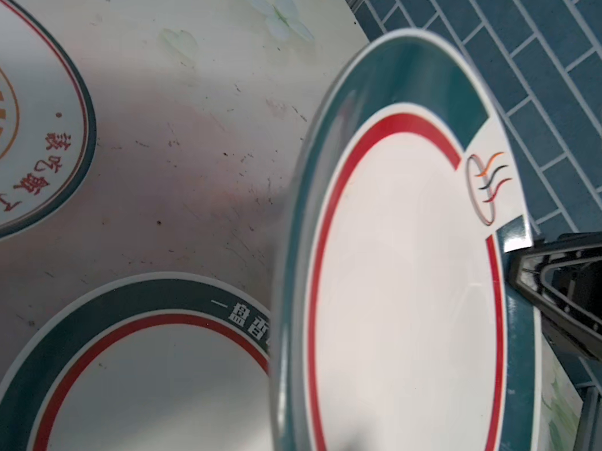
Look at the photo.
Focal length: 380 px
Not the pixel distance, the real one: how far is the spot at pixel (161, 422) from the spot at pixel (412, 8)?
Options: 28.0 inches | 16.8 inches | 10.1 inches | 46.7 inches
28.0 inches
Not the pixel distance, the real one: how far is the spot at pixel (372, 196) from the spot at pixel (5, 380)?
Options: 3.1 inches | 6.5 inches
6.5 inches
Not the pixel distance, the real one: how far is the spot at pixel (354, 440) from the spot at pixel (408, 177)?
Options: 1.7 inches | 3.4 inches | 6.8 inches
3.4 inches
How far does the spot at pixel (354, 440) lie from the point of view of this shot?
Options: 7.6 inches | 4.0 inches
4.0 inches
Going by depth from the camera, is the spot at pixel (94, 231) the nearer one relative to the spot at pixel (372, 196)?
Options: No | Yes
No
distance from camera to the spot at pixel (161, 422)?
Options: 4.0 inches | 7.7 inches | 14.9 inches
7.7 inches
